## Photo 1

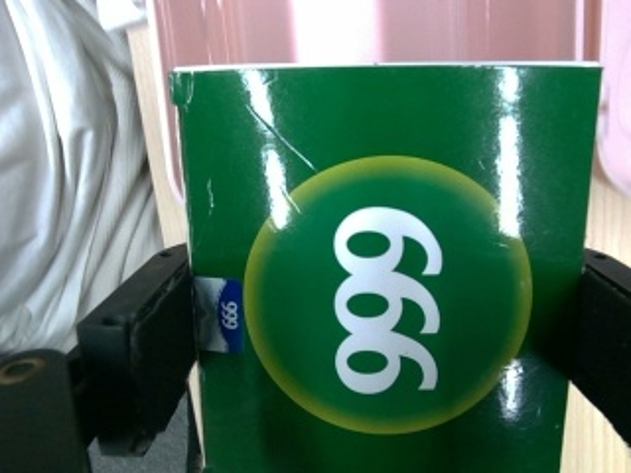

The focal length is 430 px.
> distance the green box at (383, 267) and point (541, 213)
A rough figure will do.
3 cm
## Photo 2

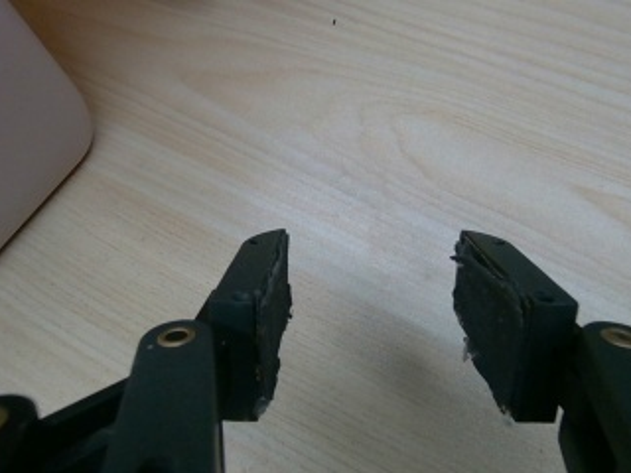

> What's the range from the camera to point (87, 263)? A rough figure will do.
15 cm
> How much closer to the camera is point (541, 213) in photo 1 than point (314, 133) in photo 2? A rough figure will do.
9 cm
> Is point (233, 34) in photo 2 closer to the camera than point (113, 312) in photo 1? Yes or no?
no
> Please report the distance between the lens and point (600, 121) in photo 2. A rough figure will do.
15 cm
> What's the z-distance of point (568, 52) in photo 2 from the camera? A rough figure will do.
17 cm
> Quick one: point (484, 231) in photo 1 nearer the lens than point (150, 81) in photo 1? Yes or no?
yes
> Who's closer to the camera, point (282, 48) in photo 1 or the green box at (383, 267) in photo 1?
the green box at (383, 267) in photo 1
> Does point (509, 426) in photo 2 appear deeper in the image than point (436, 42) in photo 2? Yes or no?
no
